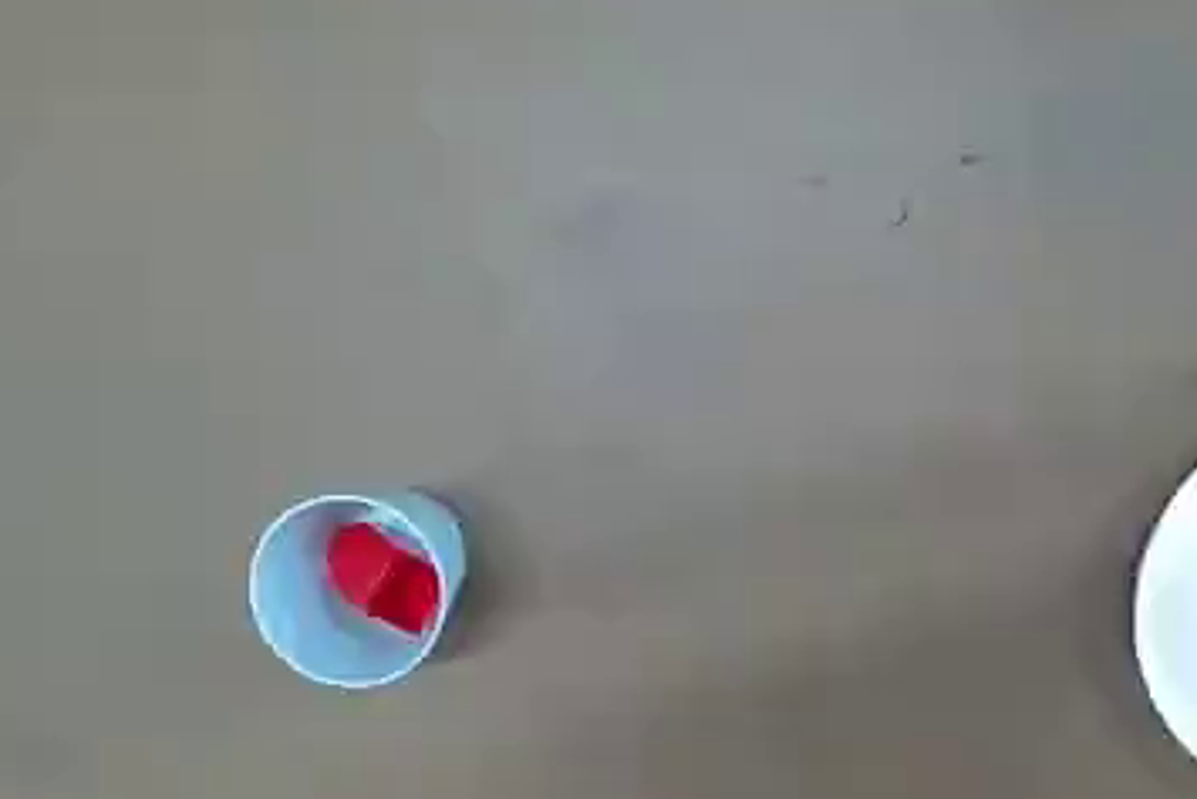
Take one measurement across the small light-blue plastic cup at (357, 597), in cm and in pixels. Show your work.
Actual span ≈ 7.8 cm
Endpoints: (357, 497), (357, 689)
Apparent span = 689 - 497 = 192 px
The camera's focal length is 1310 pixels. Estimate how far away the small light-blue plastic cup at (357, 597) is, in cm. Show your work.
Depth = focal length · actual span / apparent span = 1310 · 7.8 / 192 = 53.2 cm
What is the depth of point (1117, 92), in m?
0.542
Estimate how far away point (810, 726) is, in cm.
60.2
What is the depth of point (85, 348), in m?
0.564
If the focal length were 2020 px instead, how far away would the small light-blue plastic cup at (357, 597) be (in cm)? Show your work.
Depth = focal length · actual span / apparent span = 2020 · 7.8 / 192 = 82.1 cm
